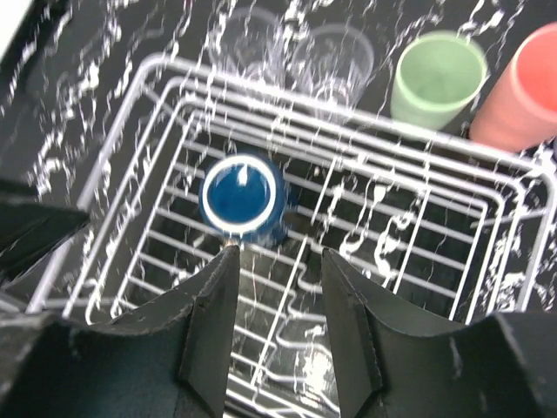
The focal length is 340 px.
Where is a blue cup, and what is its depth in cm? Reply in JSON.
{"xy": [246, 198], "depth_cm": 31.5}
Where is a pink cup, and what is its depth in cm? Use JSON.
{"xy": [515, 119], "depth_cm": 30.2}
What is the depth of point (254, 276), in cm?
40.8
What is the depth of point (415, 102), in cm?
31.3
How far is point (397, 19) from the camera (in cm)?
44.4
